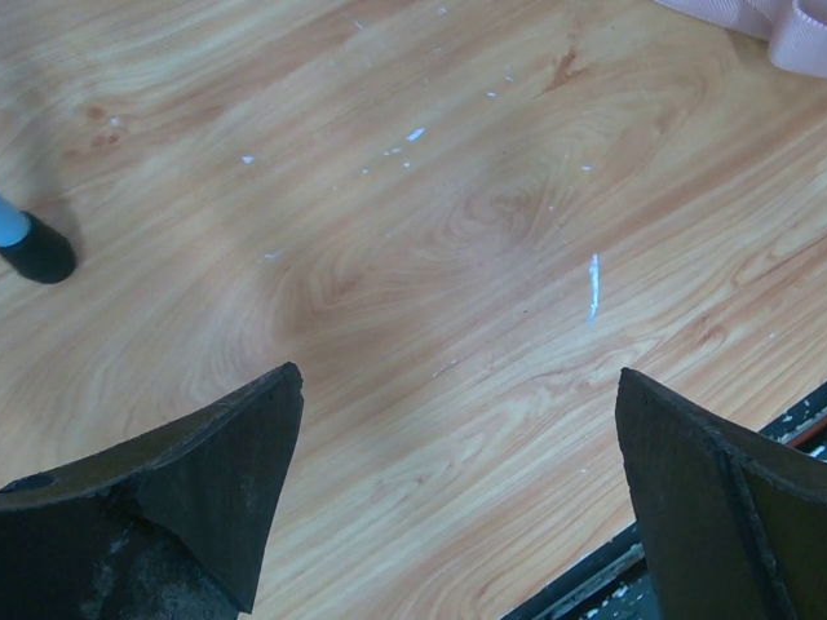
- State whether the pink carry strap appears left or right of the gripper.
- Right, judging by the image.
- find the forward offset of the pink carry strap from the fingertips along the tool axis
Answer in meters.
- Around 0.15 m forward.
